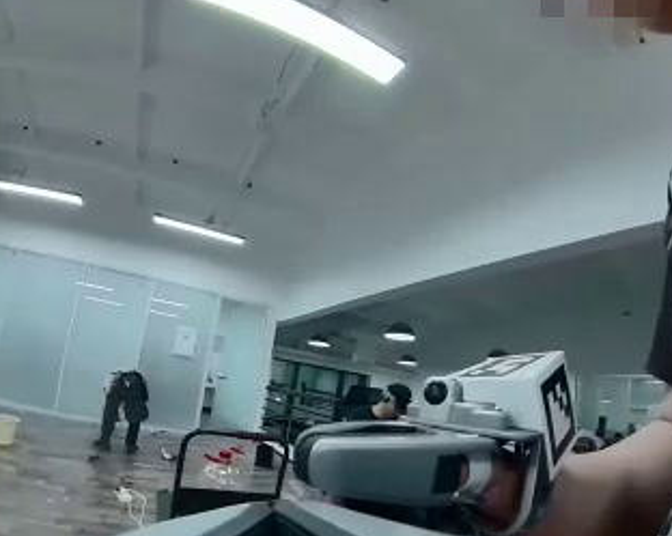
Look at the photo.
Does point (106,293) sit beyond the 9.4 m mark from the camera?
No
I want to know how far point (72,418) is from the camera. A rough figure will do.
3.4 m
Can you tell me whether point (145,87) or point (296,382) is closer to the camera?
Point (145,87)
